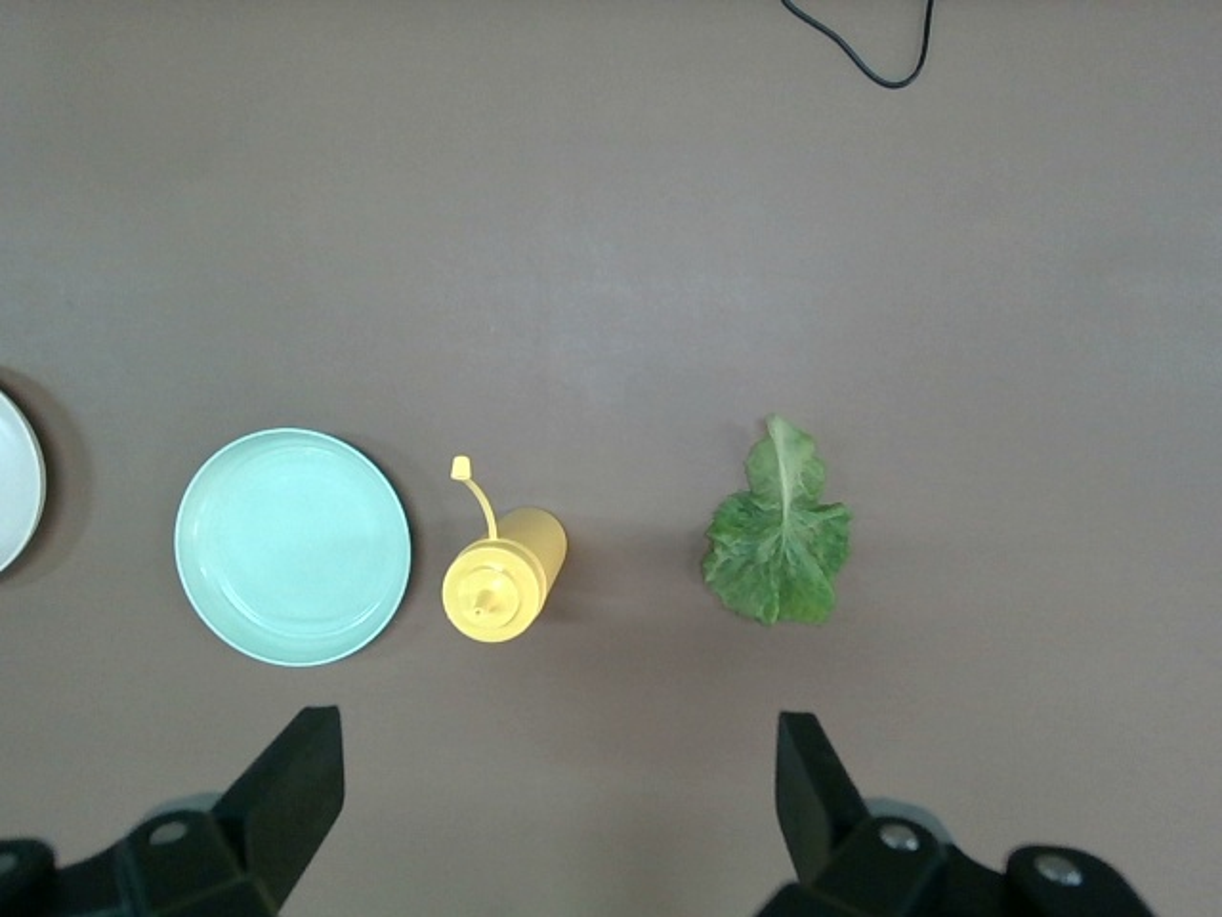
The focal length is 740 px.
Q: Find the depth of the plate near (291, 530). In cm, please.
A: Roughly 62.1 cm from the viewpoint.
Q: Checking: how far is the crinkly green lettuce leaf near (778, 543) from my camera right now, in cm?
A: Roughly 59.6 cm.
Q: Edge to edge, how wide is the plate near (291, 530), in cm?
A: Approximately 19.5 cm.
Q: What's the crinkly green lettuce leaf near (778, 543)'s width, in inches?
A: Close to 4.2 in.
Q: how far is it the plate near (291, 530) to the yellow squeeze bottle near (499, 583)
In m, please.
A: They're about 0.267 m apart.
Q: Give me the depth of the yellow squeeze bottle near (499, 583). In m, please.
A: 0.449 m, roughly.
